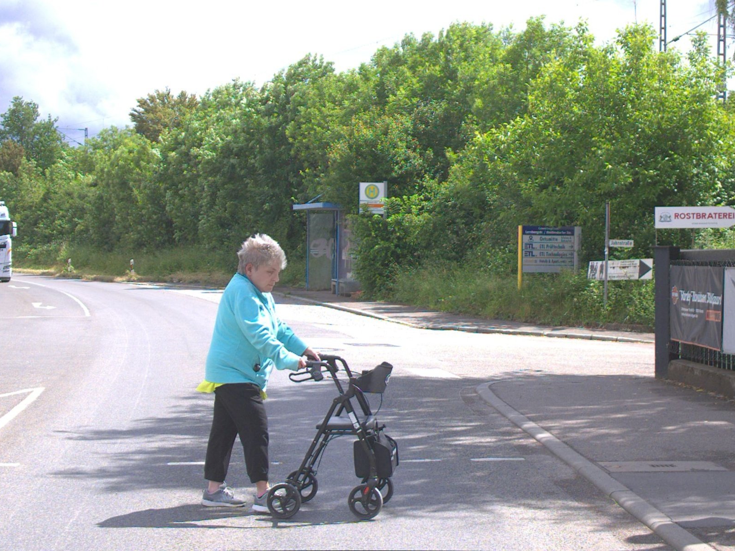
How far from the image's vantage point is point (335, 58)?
64.7 metres

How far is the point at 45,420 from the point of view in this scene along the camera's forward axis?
13.7 metres

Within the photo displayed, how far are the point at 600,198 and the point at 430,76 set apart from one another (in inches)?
584

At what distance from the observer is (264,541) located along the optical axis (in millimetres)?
8203

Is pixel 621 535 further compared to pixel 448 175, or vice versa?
pixel 448 175

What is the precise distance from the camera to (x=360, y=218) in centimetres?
4708

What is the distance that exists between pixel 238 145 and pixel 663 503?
183 ft

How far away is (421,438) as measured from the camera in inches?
483

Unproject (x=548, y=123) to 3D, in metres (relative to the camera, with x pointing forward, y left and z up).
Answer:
(36.16, -4.14, 3.46)

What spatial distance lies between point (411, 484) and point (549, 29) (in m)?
32.2

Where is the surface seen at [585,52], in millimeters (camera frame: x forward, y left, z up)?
(35477, -4904, 4998)

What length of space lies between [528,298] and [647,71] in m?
6.08

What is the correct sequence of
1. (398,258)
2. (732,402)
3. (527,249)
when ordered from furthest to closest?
(398,258) → (527,249) → (732,402)

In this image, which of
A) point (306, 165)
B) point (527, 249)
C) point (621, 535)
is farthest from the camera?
point (306, 165)

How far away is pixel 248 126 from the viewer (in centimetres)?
6476

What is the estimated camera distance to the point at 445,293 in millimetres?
41088

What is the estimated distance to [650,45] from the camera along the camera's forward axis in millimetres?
35391

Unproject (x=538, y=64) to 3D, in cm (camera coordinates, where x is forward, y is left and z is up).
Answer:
(4085, -443, 544)

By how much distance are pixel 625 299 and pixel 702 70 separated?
22.6 feet

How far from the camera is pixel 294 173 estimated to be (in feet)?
202

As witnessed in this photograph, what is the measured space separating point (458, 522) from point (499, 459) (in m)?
2.57

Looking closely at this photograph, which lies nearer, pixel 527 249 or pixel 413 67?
pixel 527 249

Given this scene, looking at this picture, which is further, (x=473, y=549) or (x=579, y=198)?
(x=579, y=198)
